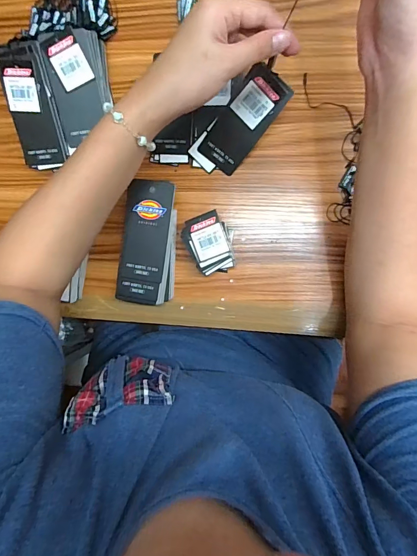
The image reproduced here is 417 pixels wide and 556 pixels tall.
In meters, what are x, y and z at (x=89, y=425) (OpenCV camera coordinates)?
(-0.087, 0.108, 0.255)

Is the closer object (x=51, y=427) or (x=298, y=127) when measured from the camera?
(x=51, y=427)

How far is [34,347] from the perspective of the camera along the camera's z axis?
267mm

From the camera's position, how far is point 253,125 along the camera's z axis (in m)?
0.372

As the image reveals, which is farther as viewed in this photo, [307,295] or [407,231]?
[307,295]

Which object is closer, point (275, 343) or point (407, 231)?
point (407, 231)

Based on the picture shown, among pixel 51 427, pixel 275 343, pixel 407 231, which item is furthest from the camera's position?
pixel 275 343

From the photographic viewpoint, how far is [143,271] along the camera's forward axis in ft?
1.265

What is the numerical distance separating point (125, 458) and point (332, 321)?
275 millimetres

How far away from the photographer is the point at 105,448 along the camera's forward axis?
22.7cm

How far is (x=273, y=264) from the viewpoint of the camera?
15.92 inches

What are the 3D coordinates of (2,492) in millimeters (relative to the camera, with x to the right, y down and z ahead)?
(-105, 109, 177)

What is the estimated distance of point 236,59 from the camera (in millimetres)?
264

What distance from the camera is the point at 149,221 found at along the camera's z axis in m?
0.381

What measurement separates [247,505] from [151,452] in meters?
0.068

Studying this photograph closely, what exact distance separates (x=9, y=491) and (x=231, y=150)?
0.355 metres

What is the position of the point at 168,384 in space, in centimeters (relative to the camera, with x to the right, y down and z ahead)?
(-3.3, 8.8, 28.8)

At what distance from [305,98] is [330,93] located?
27 millimetres

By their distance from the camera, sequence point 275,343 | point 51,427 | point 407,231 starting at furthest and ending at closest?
1. point 275,343
2. point 407,231
3. point 51,427

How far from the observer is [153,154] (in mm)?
418

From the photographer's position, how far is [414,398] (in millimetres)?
257

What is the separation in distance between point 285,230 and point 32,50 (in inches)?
12.88

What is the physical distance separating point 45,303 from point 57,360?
0.199 ft
